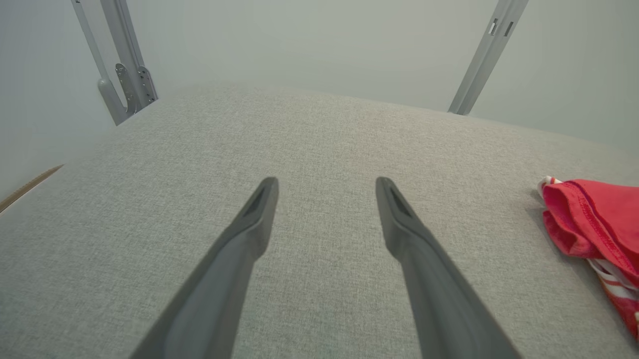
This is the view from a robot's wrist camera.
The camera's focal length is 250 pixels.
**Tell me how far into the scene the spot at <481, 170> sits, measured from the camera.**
11.3 inches

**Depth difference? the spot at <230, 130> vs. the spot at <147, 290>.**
5.7 inches

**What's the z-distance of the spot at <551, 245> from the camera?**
8.5 inches

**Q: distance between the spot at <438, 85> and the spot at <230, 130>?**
25.1 inches

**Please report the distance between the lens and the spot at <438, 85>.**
27.7 inches

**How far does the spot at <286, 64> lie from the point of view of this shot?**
28.0 inches

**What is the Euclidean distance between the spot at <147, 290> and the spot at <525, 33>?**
35.1 inches

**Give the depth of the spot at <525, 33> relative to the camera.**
23.5 inches

